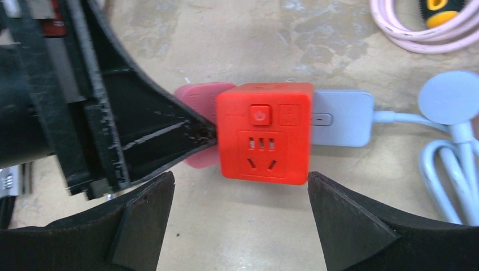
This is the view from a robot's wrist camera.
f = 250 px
What side-to-side motion aligns the claw with the yellow-handled screwdriver at pixel 436,15?
(A) 15.2 cm to the right
(B) 15.2 cm to the left
(A)
How far forward, along the gripper's axis, is the red cube socket at pixel 263,110 from the tips of the jaws?
(A) 1.5 cm
(B) 2.9 cm
(B)
how much further does the gripper need to advance to be level with the yellow-handled screwdriver at pixel 436,15
(A) 11.7 cm
(B) 18.9 cm
(A)
From the jaws, how far left or right is the pink plug at pixel 196,94?
(A) 3.2 cm to the right
(B) 3.2 cm to the left
(B)
What is the depth gap between the gripper fingertips and the pink plug at pixel 196,94, along the approach direction only?
(A) 11.5 cm
(B) 6.3 cm
(C) 1.9 cm
(D) 3.4 cm
(B)
How far must I translate sideways so my jaws align with the red cube socket at pixel 263,110?
1.3 cm to the right
